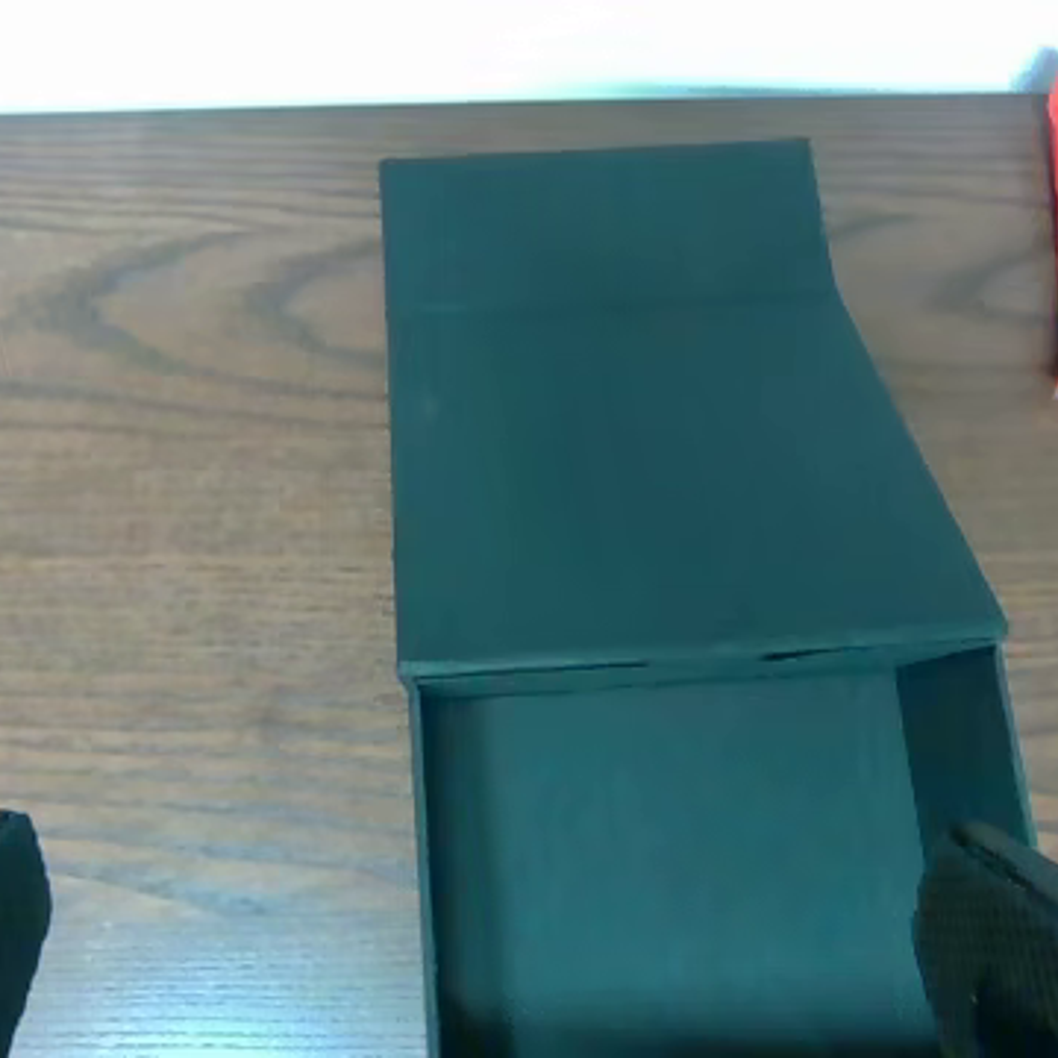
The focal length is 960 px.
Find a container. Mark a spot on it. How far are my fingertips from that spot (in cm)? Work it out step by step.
Where the fingertips would meet: at (463, 868), depth: about 9.5 cm
Container: at (671, 504), depth: about 34.7 cm
Forward = object depth - fingertip depth = 34.7 - 9.5 = 25.2 cm
Right of the fingertips: about 7.3 cm
Down from the fingertips: about -4.3 cm
Straight-line distance = sqrt(forward^2 + right^2 + down^2) = sqrt(25.2^2 + 7.3^2 + (-4.3)^2) = 26.6 cm
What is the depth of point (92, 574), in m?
0.390
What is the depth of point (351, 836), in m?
0.369
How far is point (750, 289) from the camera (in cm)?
42.5
